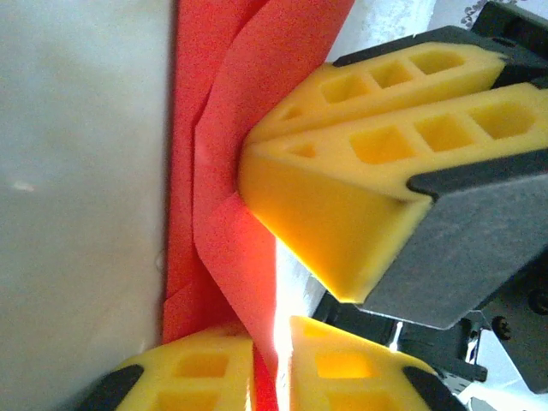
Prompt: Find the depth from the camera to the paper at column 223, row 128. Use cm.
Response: 6.8 cm

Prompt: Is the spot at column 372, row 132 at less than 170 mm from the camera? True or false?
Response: True

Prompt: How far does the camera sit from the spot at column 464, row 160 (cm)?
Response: 5.8 cm

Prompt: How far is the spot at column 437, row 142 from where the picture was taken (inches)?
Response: 2.8 in

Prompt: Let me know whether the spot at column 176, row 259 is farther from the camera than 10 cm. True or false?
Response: False

